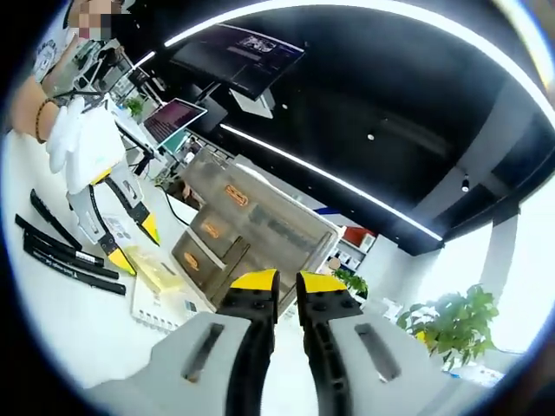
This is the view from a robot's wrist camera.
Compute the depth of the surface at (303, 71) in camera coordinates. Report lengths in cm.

218.1 cm

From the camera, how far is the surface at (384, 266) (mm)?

4085 mm

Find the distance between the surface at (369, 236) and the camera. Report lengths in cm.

462.8 cm

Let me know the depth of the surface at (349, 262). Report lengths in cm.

445.4 cm

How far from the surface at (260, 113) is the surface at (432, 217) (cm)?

390.2 cm

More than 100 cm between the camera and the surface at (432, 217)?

yep

